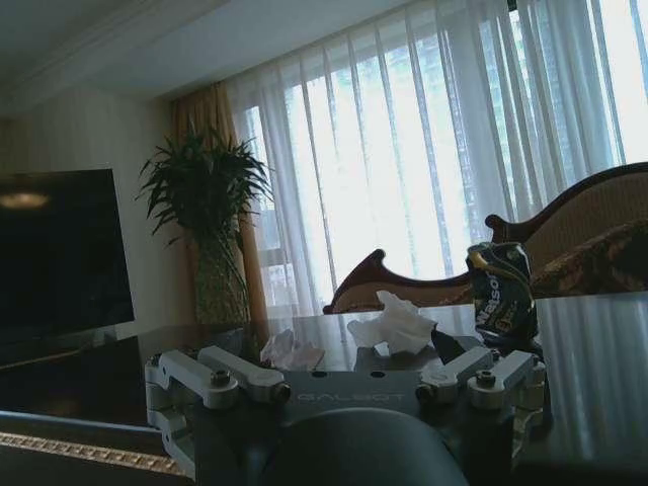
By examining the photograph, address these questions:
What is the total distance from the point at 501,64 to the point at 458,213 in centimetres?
84.7

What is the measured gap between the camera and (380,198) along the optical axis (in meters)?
2.500

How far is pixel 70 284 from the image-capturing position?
2.198 m

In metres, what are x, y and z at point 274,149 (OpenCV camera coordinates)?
(-0.322, -0.690, 2.836)

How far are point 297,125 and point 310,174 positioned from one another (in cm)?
36.4

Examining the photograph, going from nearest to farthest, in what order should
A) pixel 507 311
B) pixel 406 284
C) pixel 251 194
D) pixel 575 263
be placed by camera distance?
pixel 507 311, pixel 575 263, pixel 406 284, pixel 251 194

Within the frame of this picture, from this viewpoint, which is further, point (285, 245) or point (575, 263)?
point (285, 245)

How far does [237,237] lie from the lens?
2345mm

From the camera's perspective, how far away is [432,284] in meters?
1.790

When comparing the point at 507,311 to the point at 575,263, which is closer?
the point at 507,311

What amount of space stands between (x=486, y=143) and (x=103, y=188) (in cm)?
221.3

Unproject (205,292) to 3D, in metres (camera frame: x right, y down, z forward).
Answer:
(-0.658, 0.266, 2.268)

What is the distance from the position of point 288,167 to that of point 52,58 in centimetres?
162.7

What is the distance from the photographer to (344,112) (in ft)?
8.474

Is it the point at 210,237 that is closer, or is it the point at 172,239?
the point at 210,237

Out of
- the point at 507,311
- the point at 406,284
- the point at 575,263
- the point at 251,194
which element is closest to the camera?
the point at 507,311

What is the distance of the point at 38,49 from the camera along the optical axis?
242.2 cm

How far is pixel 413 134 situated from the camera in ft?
7.837

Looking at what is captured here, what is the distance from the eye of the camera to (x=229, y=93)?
2.952 metres

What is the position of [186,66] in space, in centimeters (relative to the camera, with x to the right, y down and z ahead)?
(-84.5, -114.0, 249.8)

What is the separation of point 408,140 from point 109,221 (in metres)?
1.835

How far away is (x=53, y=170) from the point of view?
2616mm

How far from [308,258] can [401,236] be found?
670 mm
